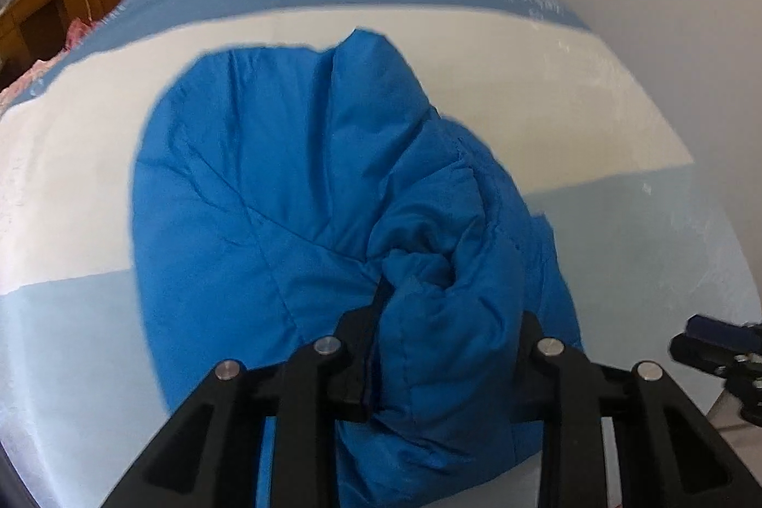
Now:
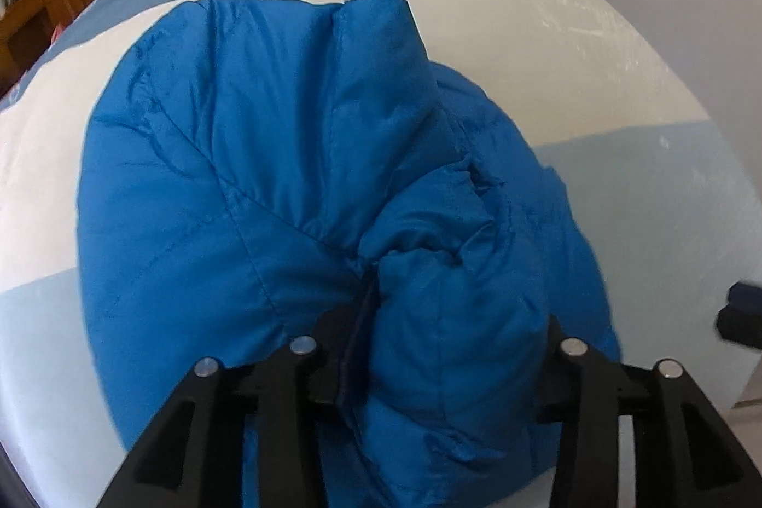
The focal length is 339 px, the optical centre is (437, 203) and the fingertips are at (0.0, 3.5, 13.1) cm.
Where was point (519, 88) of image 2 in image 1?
[518, 138]
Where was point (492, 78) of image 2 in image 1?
[494, 130]
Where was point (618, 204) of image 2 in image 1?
[599, 245]
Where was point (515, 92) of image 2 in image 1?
[514, 142]
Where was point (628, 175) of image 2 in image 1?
[610, 219]
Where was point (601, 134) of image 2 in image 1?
[589, 182]
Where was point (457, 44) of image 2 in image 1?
[467, 95]
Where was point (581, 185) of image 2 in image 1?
[567, 230]
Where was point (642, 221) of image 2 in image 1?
[619, 261]
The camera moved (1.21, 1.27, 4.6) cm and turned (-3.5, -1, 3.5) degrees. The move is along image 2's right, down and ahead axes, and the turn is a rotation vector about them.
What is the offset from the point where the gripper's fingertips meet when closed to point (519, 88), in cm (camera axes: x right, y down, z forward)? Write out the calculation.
Match in image 1: (518, 138)
Lens distortion: too large to triangulate
Depth by eye ~ 30.0 cm
Right of the camera ~ 7.8 cm
Down from the camera ~ -10.9 cm
Offset = (right, down, depth) - fingertips = (7.8, -10.9, 30.0) - (0.0, 3.5, 13.1) = (7.8, -14.4, 16.9) cm
Would closing now pinch that exact spot? no
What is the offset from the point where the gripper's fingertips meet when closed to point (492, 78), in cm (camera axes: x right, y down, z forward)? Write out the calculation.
Match in image 1: (494, 130)
Lens distortion: too large to triangulate
Depth by eye ~ 29.8 cm
Right of the camera ~ 5.1 cm
Down from the camera ~ -11.7 cm
Offset = (right, down, depth) - fingertips = (5.1, -11.7, 29.8) - (0.0, 3.5, 13.1) = (5.1, -15.2, 16.7) cm
Would closing now pinch that exact spot? no
